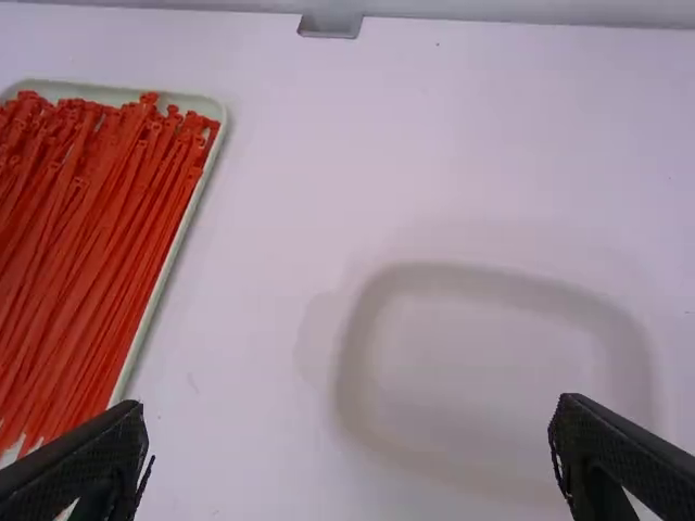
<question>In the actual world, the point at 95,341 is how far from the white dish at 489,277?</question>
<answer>Close to 30.1 centimetres.</answer>
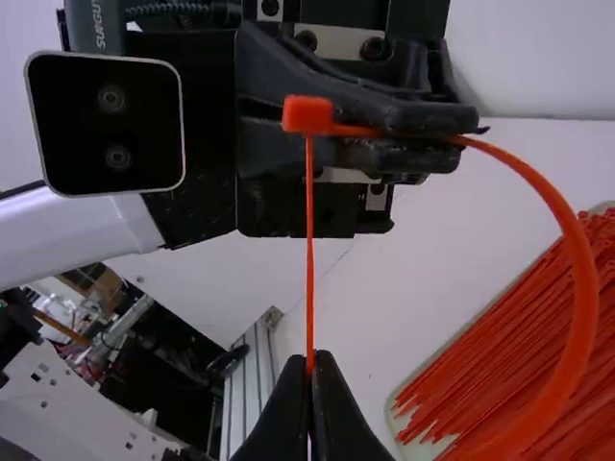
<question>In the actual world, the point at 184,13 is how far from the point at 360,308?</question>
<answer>Close to 56.5 centimetres.</answer>
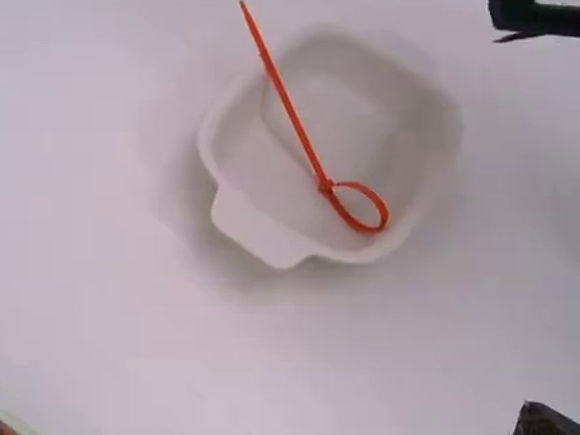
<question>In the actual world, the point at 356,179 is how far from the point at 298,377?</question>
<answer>Close to 15.2 centimetres.</answer>
